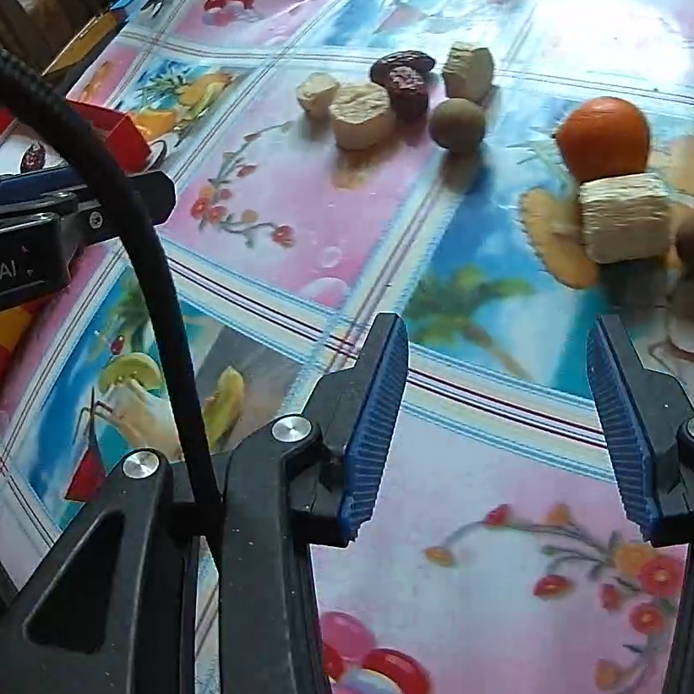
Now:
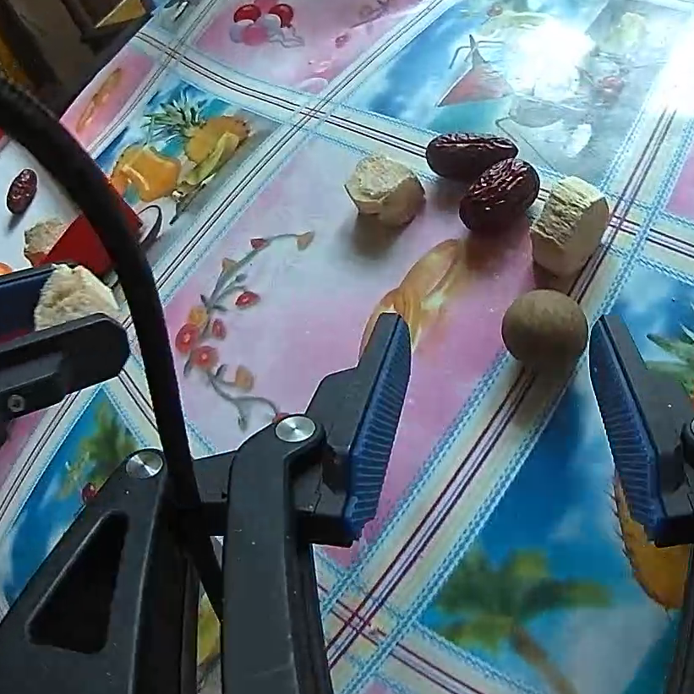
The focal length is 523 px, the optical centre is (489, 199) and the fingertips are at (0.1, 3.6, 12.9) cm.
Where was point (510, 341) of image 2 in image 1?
[435, 133]
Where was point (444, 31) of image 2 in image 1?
out of view
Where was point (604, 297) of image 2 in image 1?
[498, 112]
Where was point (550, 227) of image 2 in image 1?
[452, 66]
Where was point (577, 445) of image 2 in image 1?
[491, 194]
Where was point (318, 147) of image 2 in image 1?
[288, 74]
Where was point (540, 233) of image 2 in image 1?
[446, 71]
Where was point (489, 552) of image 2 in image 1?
[438, 272]
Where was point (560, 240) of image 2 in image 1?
[460, 72]
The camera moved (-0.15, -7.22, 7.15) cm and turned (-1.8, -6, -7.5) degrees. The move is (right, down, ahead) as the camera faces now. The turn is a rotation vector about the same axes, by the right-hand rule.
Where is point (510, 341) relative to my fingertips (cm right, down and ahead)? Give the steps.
In image 1: (435, 133)
Lens distortion: small
With the camera's turn undone = (435, 133) rotated by (1.8, 6, 7.5) degrees = (500, 114)
Shift in y = 114 - 341 = -227 px
Pixels from centre = 114 - 199 = -85 px
Depth = (focal length × move down - pixels from centre × move ahead) / shift = (523 × (-7.22) - (-85) × 7.15) / (-227) = (-3776.06 - (-607.75)) / (-227) = -3168.31 / (-227) = 14.0 cm
Right of the camera = (x - centre x) × depth / focal length = (510 - 489) × 14.0 / 523 = 0.6 cm
Down from the camera = (y - centre y) × depth / focal length = (341 - 199) × 14.0 / 523 = 3.8 cm
From the fingertips = (right, down, depth) - fingertips = (0.6, 3.8, 14.0) - (0.1, 3.6, 12.9) = (0.5, 0.2, 1.1) cm
Is that point where the fingertips would close? maybe
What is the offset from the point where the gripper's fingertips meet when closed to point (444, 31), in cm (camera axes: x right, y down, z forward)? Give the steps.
In image 1: out of view, so can't triangulate
Depth ≈ 25.9 cm
Right of the camera ≈ -2.3 cm
Down from the camera ≈ -8.6 cm
From the fingertips = (right, down, depth) - fingertips = (-2.3, -8.6, 25.9) - (0.1, 3.6, 12.9) = (-2.4, -12.2, 13.0) cm
Is that point where the fingertips would close? no
